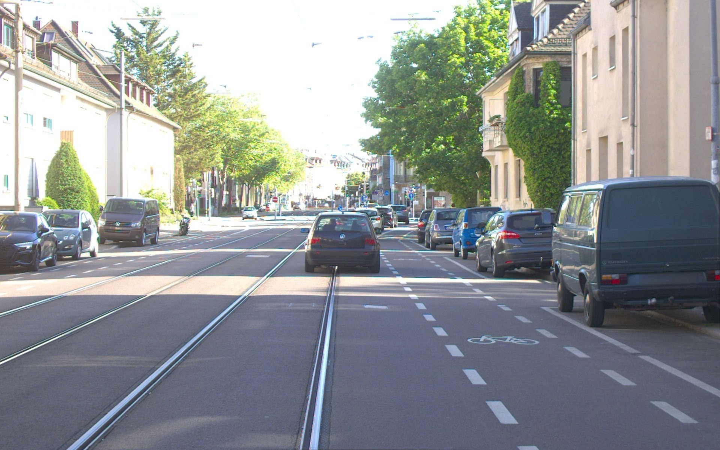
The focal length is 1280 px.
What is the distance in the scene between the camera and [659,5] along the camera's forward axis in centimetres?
2947

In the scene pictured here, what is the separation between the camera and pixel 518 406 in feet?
33.1

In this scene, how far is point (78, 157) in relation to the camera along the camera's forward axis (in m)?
55.3

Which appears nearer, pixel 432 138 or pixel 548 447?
pixel 548 447

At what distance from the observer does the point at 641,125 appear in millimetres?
30528

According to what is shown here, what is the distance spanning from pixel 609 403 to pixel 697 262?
5.85 meters

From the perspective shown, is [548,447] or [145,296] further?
[145,296]

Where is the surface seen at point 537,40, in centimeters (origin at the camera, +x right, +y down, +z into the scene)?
(779, -772, 5547)

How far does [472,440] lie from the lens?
28.2ft

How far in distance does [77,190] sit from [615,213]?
41.8 meters

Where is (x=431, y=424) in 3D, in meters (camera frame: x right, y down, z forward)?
(0.53, 1.45, 9.23)

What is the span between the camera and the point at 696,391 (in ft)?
36.7

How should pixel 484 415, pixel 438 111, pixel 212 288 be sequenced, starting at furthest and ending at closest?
pixel 438 111
pixel 212 288
pixel 484 415

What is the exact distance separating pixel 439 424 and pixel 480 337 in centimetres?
629

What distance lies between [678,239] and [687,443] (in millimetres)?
7437

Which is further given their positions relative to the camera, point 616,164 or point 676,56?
point 616,164

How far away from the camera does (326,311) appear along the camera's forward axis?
18713 mm

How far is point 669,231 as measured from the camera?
1579 centimetres

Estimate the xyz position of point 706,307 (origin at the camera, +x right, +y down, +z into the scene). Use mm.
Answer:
(4272, 1062, 15732)

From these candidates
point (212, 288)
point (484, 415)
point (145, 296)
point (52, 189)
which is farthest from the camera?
point (52, 189)

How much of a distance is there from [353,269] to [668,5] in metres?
9.40

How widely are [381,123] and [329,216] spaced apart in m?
39.7

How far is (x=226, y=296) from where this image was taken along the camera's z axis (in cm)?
2174
